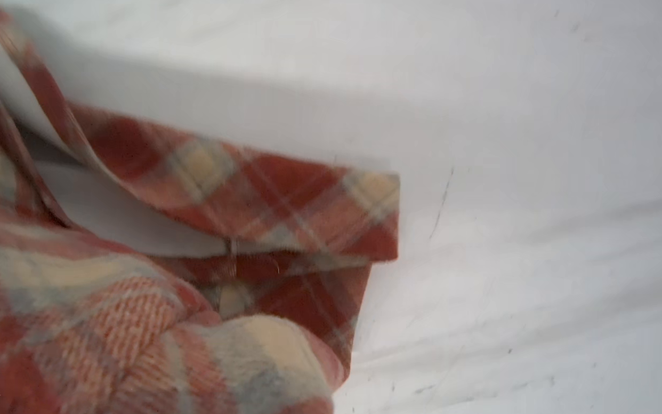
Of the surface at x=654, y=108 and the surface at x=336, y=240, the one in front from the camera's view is the surface at x=336, y=240.
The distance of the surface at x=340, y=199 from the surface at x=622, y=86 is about 24.9 centimetres.
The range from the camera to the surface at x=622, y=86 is 31.9 centimetres.
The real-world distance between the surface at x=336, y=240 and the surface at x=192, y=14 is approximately 21.5 centimetres.
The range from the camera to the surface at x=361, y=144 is 29.4 centimetres.
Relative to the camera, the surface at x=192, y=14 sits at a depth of 30.4 centimetres.
